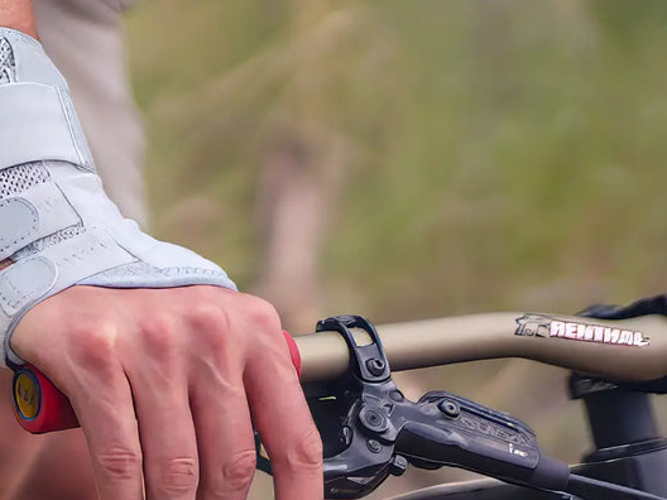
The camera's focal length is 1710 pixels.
Question: In the real world, how wide is the brake lever located at x=412, y=432 (cm)?
Answer: Around 7.0 centimetres

Question: In the real world, how wide is the handlebar grip located at x=57, y=407 (cm)?
Answer: Around 2.6 centimetres

